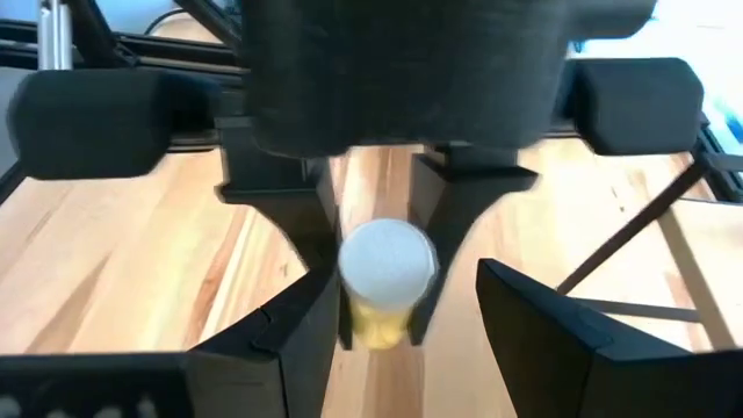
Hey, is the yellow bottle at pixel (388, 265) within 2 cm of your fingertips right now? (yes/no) yes
